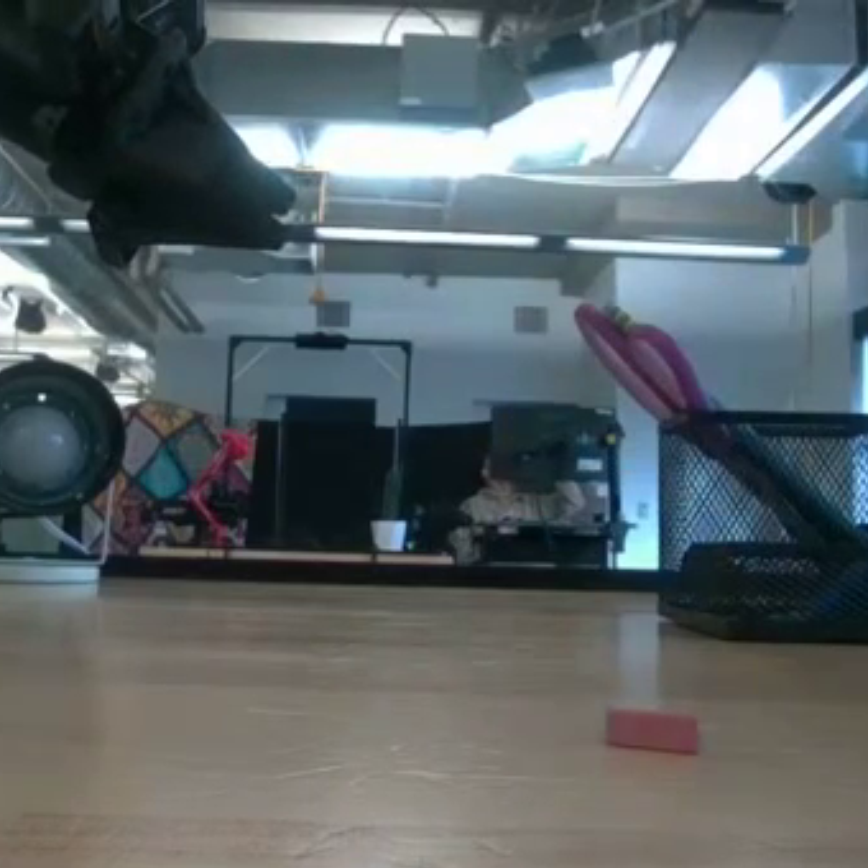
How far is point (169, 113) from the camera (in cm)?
34.7
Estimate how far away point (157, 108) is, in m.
0.342
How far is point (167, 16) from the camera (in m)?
0.377
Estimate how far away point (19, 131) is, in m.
0.353
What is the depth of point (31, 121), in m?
0.347
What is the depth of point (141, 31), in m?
0.329
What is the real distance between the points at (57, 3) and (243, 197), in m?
0.098
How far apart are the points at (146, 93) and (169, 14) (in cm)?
7.9
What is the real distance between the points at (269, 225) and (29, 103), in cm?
11.0
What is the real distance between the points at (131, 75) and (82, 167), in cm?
7.1
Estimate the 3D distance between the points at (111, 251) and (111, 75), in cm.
11.6
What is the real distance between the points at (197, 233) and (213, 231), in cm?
0.7
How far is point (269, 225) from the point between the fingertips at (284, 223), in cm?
1.6
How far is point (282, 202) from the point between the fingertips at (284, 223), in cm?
1.9
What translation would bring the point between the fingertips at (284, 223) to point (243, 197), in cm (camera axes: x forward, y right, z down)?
-2.6, -1.4, -0.3
